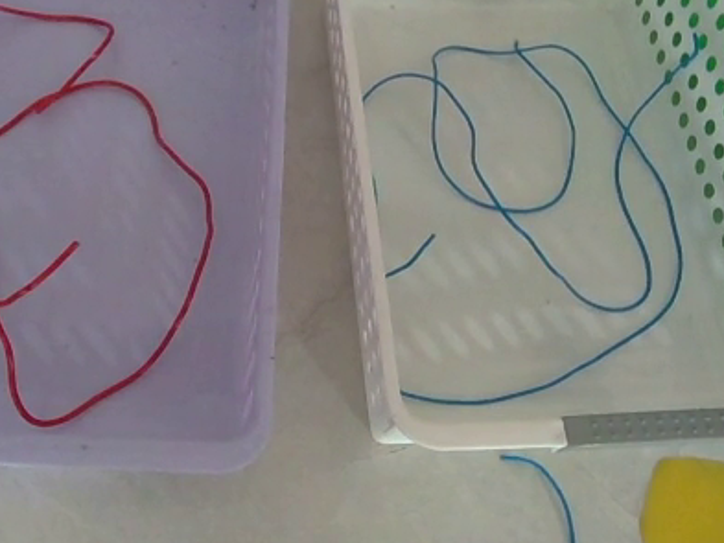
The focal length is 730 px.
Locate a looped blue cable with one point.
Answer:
(514, 210)

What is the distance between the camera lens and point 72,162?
37.1cm

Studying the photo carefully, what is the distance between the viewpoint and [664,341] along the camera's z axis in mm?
390

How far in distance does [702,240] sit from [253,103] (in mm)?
255

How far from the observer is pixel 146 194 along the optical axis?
14.62 inches

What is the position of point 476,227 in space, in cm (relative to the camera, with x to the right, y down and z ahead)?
(6.0, -2.4, 39.7)

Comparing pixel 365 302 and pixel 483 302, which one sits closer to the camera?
pixel 365 302

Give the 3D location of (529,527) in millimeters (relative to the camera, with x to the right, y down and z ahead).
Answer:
(75, 116, 346)

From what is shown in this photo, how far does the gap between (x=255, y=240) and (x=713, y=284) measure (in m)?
0.24

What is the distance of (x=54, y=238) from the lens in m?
0.35

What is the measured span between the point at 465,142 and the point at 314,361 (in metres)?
0.15

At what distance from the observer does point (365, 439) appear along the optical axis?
1.139 feet

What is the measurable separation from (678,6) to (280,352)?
297 mm

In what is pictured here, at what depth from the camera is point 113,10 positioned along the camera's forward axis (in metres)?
0.41

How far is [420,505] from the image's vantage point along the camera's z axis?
0.34 m

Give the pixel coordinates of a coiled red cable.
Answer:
[207,221]

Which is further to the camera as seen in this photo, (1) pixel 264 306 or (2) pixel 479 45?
(2) pixel 479 45

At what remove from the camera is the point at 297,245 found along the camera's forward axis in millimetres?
379

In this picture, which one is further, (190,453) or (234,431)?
(234,431)
